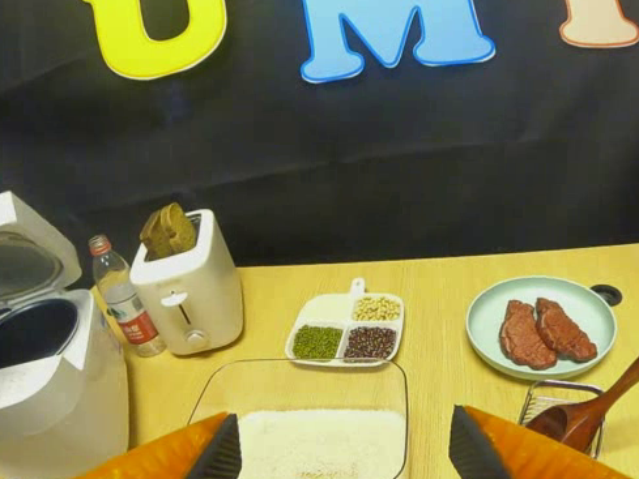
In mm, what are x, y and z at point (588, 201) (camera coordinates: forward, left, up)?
(707, -523, 86)

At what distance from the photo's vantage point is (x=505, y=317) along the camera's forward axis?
0.527m

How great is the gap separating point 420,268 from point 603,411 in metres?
0.467

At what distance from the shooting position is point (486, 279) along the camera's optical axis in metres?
0.640

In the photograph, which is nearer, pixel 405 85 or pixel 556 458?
pixel 556 458

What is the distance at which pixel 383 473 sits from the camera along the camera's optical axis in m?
0.361

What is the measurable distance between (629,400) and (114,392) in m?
0.617

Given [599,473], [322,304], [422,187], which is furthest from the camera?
[422,187]

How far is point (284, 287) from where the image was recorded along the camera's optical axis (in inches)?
29.22

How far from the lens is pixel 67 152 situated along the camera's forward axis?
0.828 metres

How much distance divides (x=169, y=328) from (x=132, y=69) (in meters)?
0.572

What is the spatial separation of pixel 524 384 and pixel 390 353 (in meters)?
0.177

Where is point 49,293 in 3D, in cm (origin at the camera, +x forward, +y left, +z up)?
(55.2, 41.6, -9.1)

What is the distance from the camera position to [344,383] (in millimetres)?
499

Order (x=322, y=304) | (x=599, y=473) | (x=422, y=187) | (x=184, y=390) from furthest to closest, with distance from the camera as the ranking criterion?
(x=422, y=187), (x=322, y=304), (x=184, y=390), (x=599, y=473)

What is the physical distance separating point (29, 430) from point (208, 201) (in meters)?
0.630

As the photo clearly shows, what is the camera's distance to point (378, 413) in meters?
0.442

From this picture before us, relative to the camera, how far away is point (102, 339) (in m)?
0.500

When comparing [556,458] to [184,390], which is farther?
[184,390]

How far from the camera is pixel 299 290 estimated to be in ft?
2.385

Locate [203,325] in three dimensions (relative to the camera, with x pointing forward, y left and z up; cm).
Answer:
(57.8, 16.6, -13.8)

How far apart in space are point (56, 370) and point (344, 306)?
41.7cm
